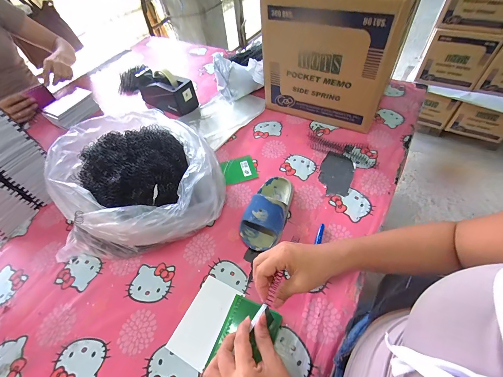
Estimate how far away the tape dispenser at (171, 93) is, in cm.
79.3
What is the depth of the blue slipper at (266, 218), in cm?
51.6
